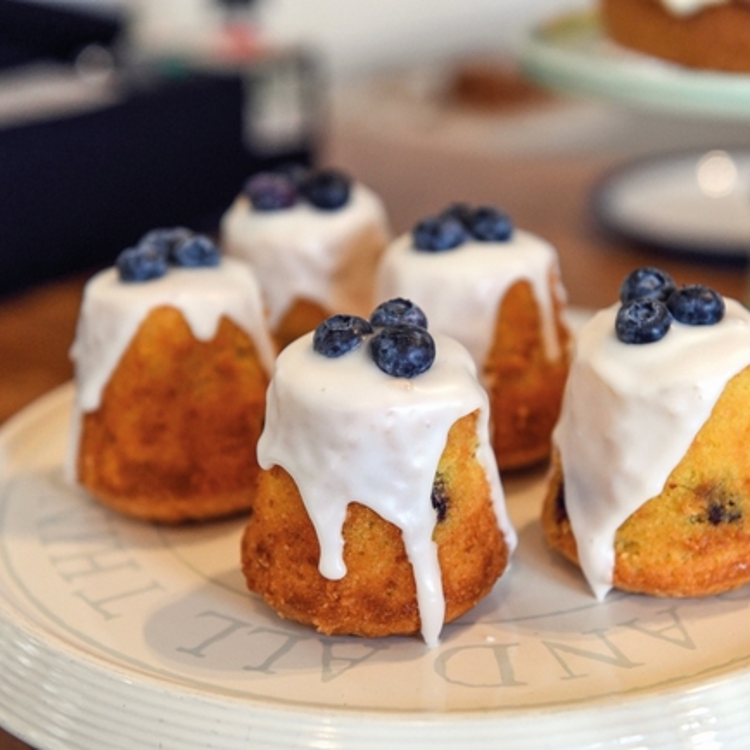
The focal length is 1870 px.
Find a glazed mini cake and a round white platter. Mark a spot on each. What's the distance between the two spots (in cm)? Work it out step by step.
Glazed mini cake: pixel (377, 483), depth: about 47.5 cm
Round white platter: pixel (489, 673), depth: about 46.7 cm
Offset across the image: about 5.5 cm
Depth offset = 47.5 - 46.7 = 0.8 cm
Straight-line distance = sqrt(offset across the image^2 + depth offset^2) = sqrt(5.5^2 + 0.8^2) = 5.6 cm
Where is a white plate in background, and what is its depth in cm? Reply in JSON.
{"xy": [735, 204], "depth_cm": 92.3}
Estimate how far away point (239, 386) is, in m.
0.556
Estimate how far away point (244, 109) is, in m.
0.962
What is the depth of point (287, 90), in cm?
98.9
